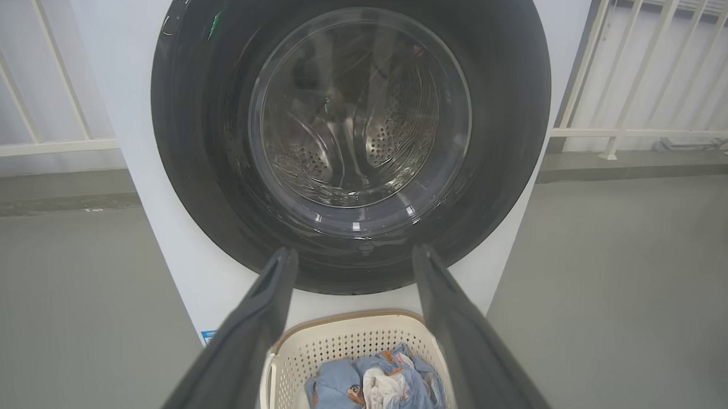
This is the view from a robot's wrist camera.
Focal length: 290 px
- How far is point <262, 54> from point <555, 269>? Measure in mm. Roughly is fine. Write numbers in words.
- nine hundred thirty-two millimetres
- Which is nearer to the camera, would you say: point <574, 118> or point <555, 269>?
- point <555, 269>
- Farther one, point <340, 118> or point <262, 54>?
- point <340, 118>
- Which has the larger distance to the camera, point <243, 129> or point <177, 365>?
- point <177, 365>
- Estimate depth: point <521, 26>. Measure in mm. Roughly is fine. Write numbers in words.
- three hundred twelve millimetres
